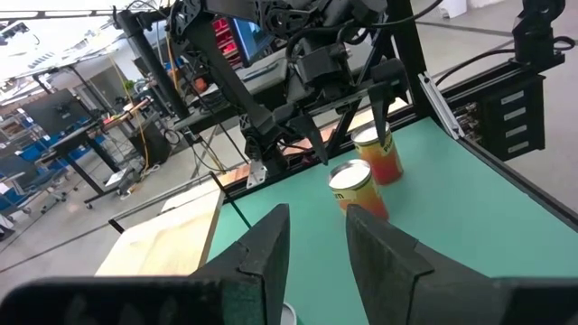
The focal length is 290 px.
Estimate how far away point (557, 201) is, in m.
0.357
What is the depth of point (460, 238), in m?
0.377
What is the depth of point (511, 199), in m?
0.389
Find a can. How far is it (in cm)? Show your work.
Location: (352, 183)
Opposite edges: (338, 201), (377, 186)
Apparent size = sqrt((377 - 338)**2 + (201 - 186)**2) = 42 px
Actual size ~ 6.0 cm
Depth = focal length * actual size / apparent size = 290 * 6.0 / 42 = 41.4 cm
